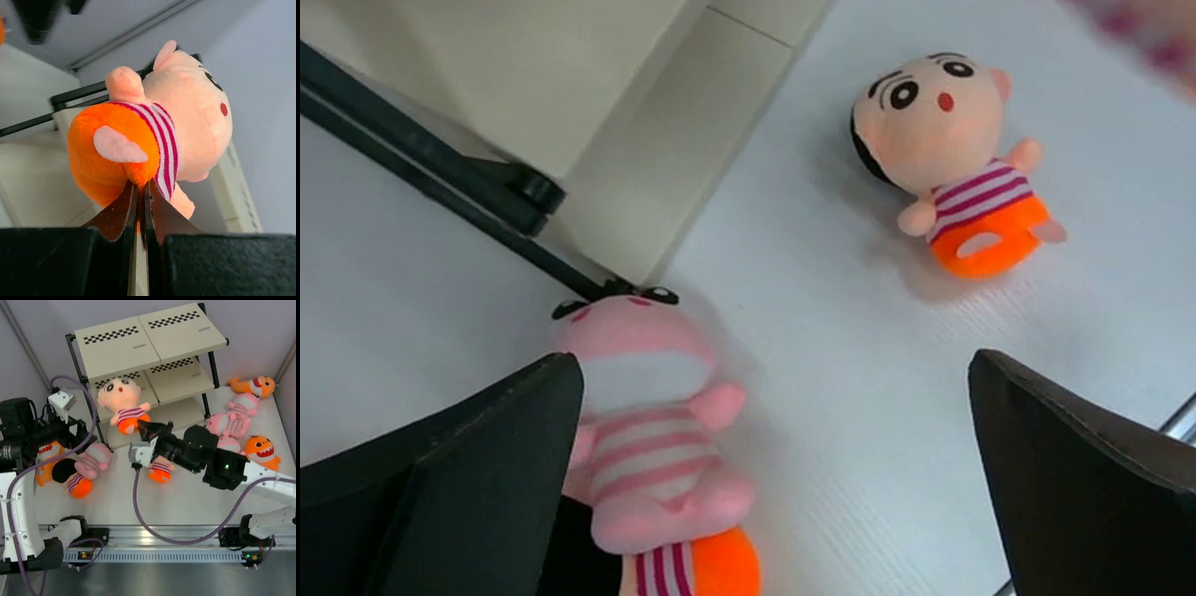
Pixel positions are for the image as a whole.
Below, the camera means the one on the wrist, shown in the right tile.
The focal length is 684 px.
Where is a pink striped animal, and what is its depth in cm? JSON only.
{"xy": [645, 447], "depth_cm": 40.9}
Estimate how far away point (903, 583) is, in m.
0.474
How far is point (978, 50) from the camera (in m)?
0.575
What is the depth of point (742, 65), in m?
0.544
